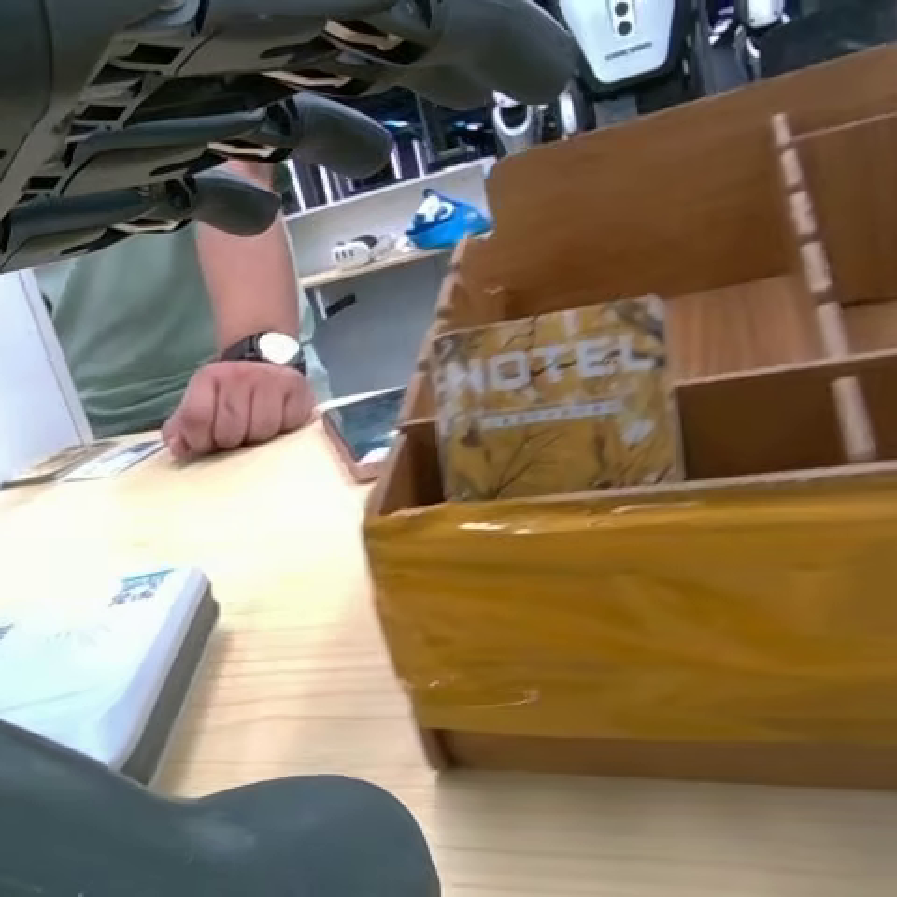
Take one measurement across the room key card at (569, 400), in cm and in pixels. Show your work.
Actual span: about 5.3 cm
Edge pixels: (434, 417), (674, 387)
Apparent span = sqrt((674 - 434)^2 + (417 - 387)^2) = 242 px
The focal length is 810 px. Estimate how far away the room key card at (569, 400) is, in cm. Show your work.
Depth = focal length * actual span / apparent span = 810 * 5.3 / 242 = 17.7 cm
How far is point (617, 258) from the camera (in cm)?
27.4
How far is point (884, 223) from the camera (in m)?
0.220
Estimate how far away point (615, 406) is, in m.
0.172
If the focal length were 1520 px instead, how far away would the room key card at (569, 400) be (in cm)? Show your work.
Depth = focal length * actual span / apparent span = 1520 * 5.3 / 242 = 33.3 cm
